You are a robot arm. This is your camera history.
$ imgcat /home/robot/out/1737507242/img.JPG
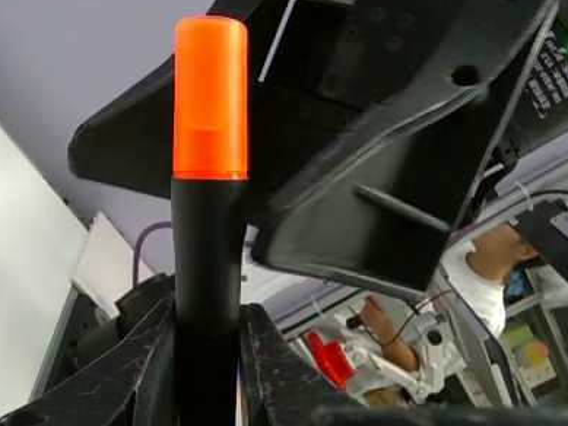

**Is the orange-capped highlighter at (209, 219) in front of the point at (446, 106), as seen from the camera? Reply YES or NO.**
YES

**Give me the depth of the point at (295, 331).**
0.876 m

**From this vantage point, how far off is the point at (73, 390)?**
0.083 m

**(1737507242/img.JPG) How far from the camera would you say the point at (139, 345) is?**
0.105 m

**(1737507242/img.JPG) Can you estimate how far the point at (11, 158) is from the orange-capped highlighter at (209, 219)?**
0.598 m

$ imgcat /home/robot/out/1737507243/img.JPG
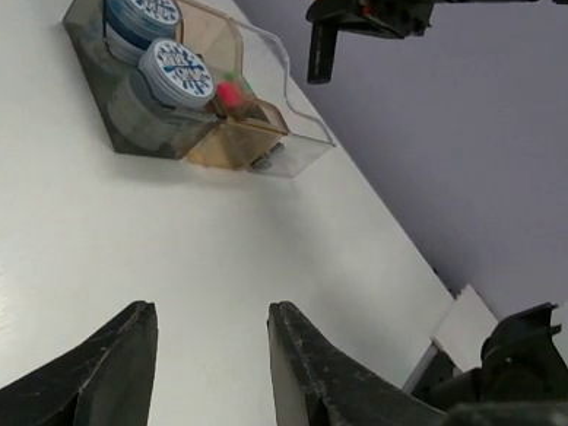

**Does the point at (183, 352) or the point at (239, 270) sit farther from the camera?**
the point at (239, 270)

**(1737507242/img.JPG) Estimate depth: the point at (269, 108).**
0.209 m

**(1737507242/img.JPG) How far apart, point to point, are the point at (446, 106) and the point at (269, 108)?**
0.074 m

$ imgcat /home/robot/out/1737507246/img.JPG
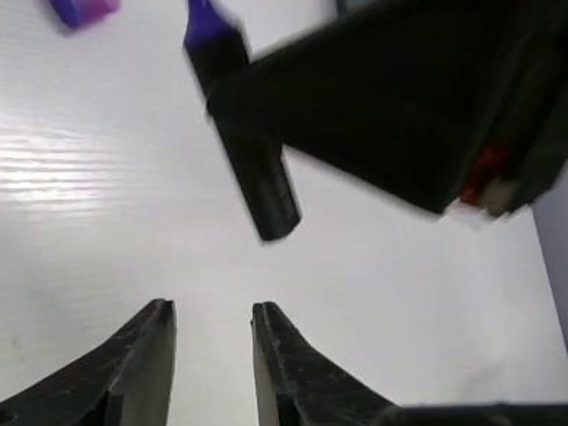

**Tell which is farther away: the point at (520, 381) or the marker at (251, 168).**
the point at (520, 381)

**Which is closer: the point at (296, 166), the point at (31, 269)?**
the point at (31, 269)

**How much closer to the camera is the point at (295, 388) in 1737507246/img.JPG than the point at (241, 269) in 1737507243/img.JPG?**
0.398 m

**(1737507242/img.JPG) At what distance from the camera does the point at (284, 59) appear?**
0.218 m

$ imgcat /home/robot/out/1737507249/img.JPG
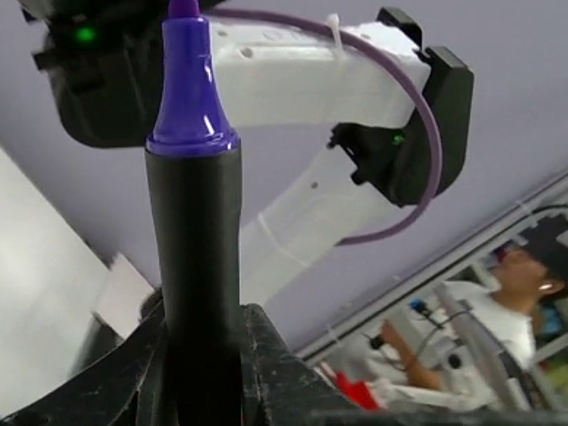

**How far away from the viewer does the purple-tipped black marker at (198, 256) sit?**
0.095 m

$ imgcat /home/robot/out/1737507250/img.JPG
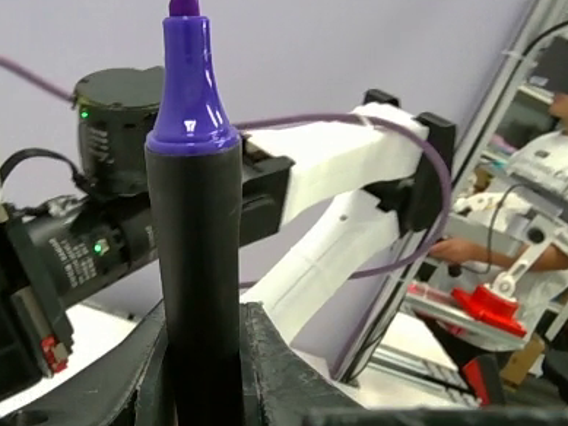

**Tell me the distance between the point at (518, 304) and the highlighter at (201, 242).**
1.509 m

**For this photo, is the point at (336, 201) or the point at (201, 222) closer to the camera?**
the point at (201, 222)

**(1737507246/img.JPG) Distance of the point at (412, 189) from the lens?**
0.168 m

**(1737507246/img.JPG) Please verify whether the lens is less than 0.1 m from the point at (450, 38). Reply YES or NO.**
NO

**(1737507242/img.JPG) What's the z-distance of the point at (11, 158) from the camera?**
0.631 m

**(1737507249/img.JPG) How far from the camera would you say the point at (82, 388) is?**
0.084 m

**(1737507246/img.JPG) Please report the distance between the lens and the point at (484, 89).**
0.151 m

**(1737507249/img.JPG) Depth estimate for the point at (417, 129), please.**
0.415 m

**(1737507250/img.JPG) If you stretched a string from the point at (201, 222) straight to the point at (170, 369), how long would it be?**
0.031 m

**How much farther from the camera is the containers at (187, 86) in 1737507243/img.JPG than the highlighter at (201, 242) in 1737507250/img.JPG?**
0.353 m

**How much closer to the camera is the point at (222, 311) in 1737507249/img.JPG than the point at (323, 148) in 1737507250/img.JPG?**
0.344 m

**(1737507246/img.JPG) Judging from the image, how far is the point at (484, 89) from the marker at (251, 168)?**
0.074 m

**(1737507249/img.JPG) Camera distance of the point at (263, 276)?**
0.491 m

